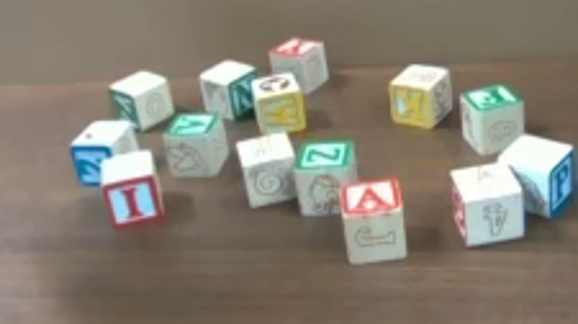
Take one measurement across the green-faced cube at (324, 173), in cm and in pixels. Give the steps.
Physical span ≈ 4.0 cm
Endpoints: (324, 142), (324, 214)
Span in pixels = 214 − 142 = 72 px
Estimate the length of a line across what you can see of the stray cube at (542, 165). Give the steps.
Physical span ≈ 4.4 cm
Endpoints: (525, 134), (565, 206)
Span in pixels = √((565 − 525)² + (206 − 134)²) = 82 px
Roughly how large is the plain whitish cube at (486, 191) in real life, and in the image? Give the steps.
Physical span ≈ 3.9 cm
Endpoints: (482, 165), (494, 241)
Span in pixels = √((494 − 482)² + (241 − 165)²) = 77 px
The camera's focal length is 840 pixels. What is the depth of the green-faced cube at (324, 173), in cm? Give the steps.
Distance = focal length × physical span ÷ span in pixels = 840 × 4.0 ÷ 72 = 46.7 cm
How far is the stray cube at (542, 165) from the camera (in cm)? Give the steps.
Distance = focal length × physical span ÷ span in pixels = 840 × 4.4 ÷ 82 = 45.1 cm
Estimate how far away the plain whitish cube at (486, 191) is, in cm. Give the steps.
Distance = focal length × physical span ÷ span in pixels = 840 × 3.9 ÷ 77 = 42.5 cm
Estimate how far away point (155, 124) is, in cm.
58.9
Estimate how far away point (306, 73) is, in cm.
60.6
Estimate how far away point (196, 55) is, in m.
0.663
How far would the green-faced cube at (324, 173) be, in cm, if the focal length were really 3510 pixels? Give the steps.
Distance = focal length × physical span ÷ span in pixels = 3510 × 4.0 ÷ 72 = 195.0 cm
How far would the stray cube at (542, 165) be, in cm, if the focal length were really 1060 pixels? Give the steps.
Distance = focal length × physical span ÷ span in pixels = 1060 × 4.4 ÷ 82 = 56.9 cm
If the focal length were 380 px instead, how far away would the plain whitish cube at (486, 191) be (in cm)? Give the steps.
Distance = focal length × physical span ÷ span in pixels = 380 × 3.9 ÷ 77 = 19.2 cm
